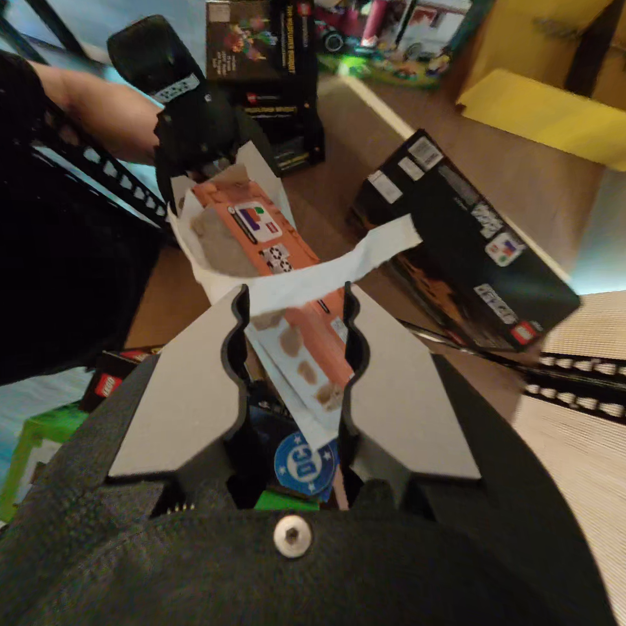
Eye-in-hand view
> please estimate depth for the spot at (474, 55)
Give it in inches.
around 18.9 in
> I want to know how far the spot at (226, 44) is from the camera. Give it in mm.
around 380 mm
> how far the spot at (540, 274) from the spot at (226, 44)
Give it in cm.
around 45.1 cm
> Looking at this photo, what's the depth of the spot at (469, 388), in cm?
around 8.3 cm
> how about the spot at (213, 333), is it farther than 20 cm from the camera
no
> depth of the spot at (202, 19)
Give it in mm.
around 1726 mm
